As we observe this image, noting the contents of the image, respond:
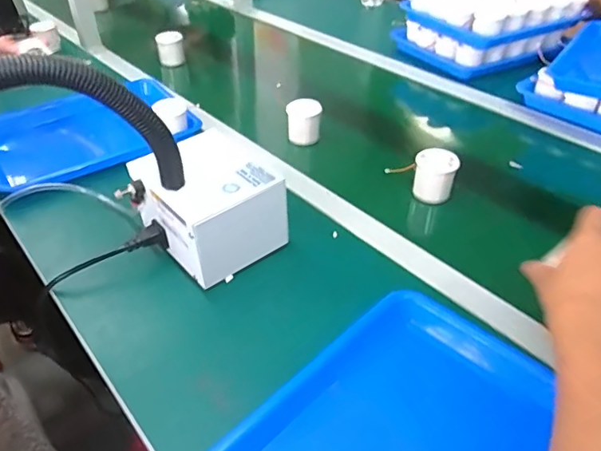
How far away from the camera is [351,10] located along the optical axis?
1.473 meters

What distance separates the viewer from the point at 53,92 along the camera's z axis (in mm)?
930

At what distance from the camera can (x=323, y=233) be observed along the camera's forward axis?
0.666 meters

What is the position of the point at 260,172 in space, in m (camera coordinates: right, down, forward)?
(-0.048, -0.063, 0.601)

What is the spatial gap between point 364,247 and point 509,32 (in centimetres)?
61.0

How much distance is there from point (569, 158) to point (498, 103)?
0.530ft

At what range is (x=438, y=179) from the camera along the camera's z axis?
70.7cm

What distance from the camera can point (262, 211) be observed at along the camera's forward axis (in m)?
0.636

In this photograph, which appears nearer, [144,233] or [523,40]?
[144,233]

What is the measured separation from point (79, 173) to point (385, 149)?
65.9 cm

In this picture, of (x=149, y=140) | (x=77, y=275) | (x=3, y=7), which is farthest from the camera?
(x=3, y=7)

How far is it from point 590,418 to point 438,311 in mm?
248

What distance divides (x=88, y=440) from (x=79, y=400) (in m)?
0.096

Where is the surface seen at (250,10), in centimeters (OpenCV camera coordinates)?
(-14.0, -58.9, 141.2)

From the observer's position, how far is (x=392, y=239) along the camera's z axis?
68.2cm

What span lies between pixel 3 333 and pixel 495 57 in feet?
4.566

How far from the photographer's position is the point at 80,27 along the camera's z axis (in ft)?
3.721

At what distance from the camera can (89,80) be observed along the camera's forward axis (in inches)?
18.16

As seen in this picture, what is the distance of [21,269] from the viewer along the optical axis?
0.967 m

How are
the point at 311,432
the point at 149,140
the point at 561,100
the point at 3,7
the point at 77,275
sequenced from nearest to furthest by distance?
1. the point at 311,432
2. the point at 149,140
3. the point at 77,275
4. the point at 561,100
5. the point at 3,7

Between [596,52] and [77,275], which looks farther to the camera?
[596,52]

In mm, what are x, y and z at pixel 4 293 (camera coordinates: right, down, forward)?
(-602, 138, 998)

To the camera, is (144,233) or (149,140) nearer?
(149,140)
